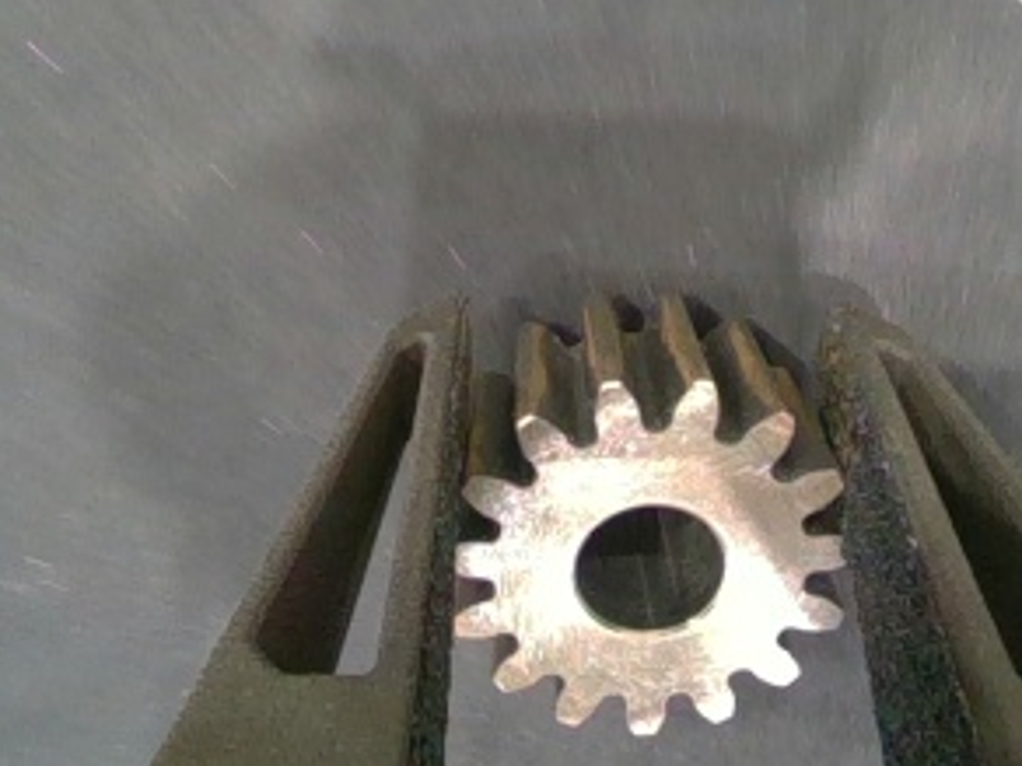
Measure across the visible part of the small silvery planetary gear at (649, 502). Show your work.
True span ≈ 4.8 cm
Endpoints: (649, 327), (649, 732)
Span in pixels = 732 - 327 = 405 px
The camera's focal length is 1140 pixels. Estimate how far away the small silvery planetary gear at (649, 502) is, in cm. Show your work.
Depth = focal length · true span / span in pixels = 1140 · 4.8 / 405 = 13.5 cm
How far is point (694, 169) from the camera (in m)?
0.132
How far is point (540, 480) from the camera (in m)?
0.117
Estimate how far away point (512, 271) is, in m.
0.135
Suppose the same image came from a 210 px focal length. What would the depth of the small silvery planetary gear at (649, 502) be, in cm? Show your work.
Depth = focal length · true span / span in pixels = 210 · 4.8 / 405 = 2.5 cm
